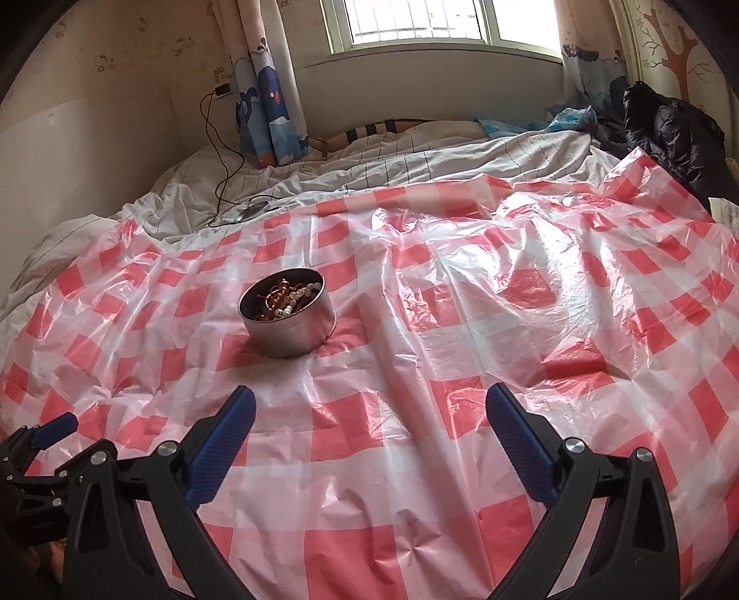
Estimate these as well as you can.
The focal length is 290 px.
The spot at pixel x=178, y=429 from the spot at pixel x=422, y=88, distance, in millimetres? Roughly is fine. Don't use digits.
one thousand two hundred twenty-four millimetres
Which one is less deep in the scene, the spot at pixel x=446, y=246 or the spot at pixel x=353, y=321?
the spot at pixel x=353, y=321
What's the depth to the spot at pixel x=509, y=224, in millimetres? Roughly is fine. Don't use digits.
three hundred seventy-six millimetres
What's the depth to the spot at pixel x=178, y=429, in millimetres? Roughly is fine. Don't use digits.
two hundred thirteen millimetres
depth of the spot at pixel x=422, y=88
Give it in millimetres. Roughly is fine. Don't use digits.
eight hundred forty-three millimetres
Farther one, the spot at pixel x=229, y=159 or the spot at pixel x=317, y=354?
the spot at pixel x=229, y=159
